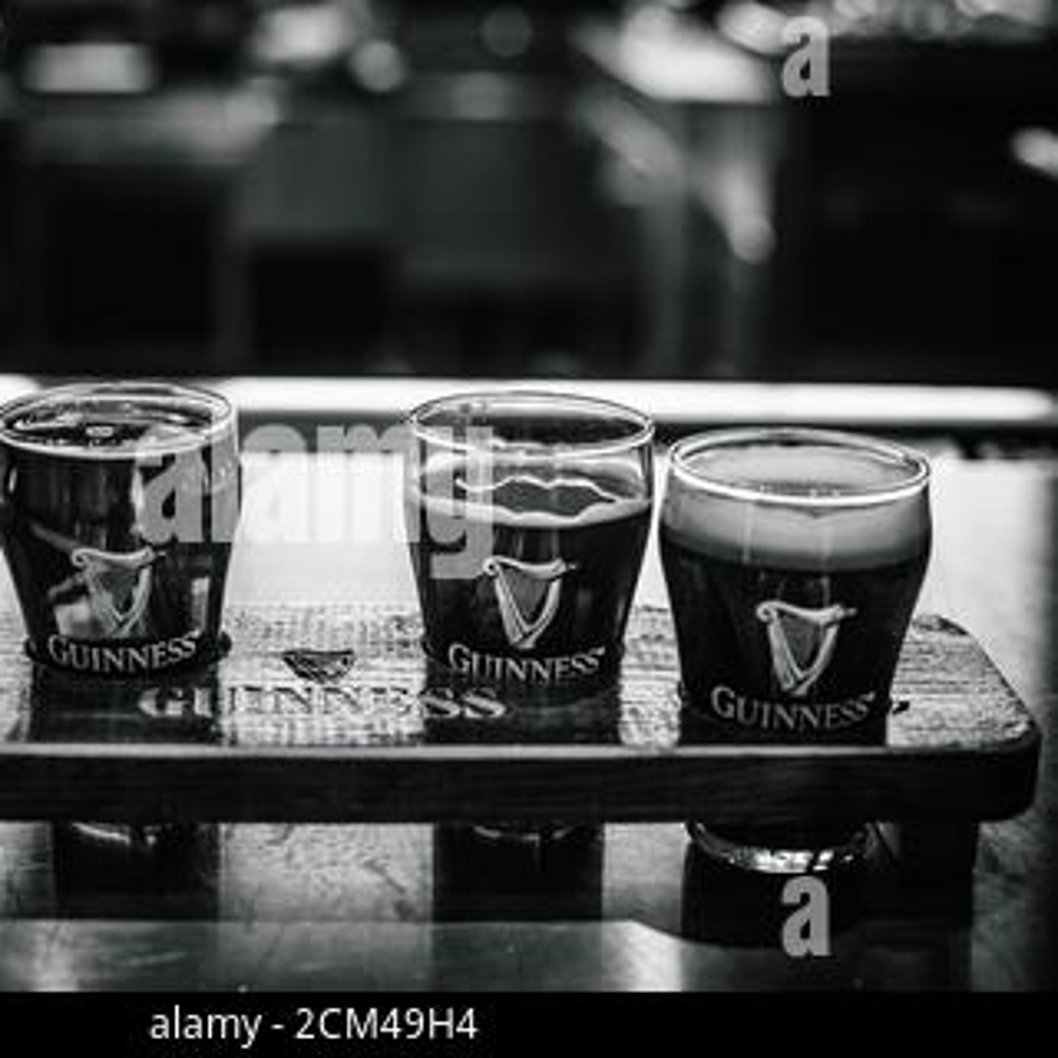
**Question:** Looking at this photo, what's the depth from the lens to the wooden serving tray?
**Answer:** 28.7 inches

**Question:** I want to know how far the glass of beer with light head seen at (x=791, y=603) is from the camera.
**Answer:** 28.2 inches

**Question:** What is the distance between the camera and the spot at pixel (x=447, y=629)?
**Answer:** 29.9 inches

